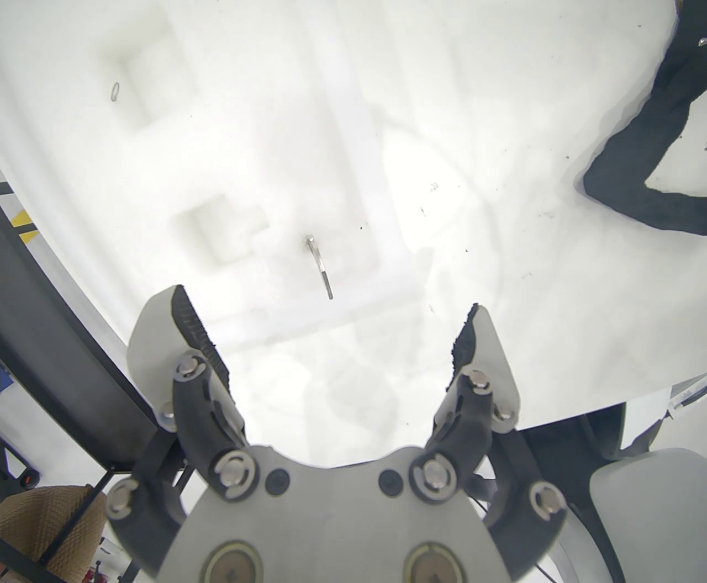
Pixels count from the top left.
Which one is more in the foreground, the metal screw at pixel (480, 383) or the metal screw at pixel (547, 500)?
The metal screw at pixel (547, 500)
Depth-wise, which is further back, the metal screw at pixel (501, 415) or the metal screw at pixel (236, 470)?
The metal screw at pixel (501, 415)
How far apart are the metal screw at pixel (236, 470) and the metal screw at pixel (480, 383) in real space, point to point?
About 0.075 metres
